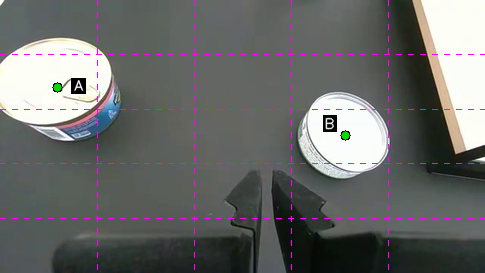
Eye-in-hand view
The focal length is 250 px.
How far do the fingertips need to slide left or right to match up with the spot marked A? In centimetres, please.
16.3 left
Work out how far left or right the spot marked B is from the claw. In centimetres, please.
8.7 right
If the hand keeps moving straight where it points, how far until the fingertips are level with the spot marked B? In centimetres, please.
12.8
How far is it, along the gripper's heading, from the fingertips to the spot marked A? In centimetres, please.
10.6
